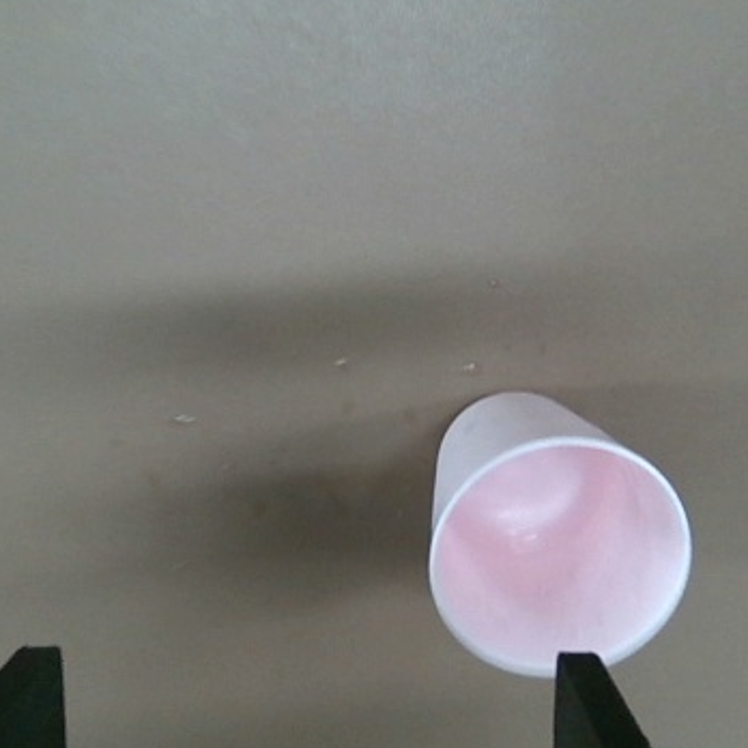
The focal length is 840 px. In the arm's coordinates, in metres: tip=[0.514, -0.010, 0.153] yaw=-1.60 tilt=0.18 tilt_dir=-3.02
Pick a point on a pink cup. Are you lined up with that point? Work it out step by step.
Pink cup: at (562, 549)
Spot straight below the gripper: (326, 411)
Error right in the picture: about 0.086 m
Error up in the picture: about -0.047 m
Picture right, in the arm's axes = (cos(yaw), sin(yaw)) = (cos(-1.60), sin(-1.60)) = (-0.029, -1.000)
Picture up, in the arm's axes = (-sin(yaw), cos(yaw)) = (1.000, -0.029)
Move = error right * picture right + error up * picture up = 0.086 * (-0.029, -1.000) + (-0.047) * (1.000, -0.029) = (-0.049, -0.085) m
Goal = tip + move = (0.514, -0.010) + (-0.049, -0.085) = (0.465, -0.095) m
Distance to move = sqrt((-0.049)^2 + (-0.085)^2) = 0.098 m
Lined up (within 0.02 m)? 0.098 >= 0.02, so no
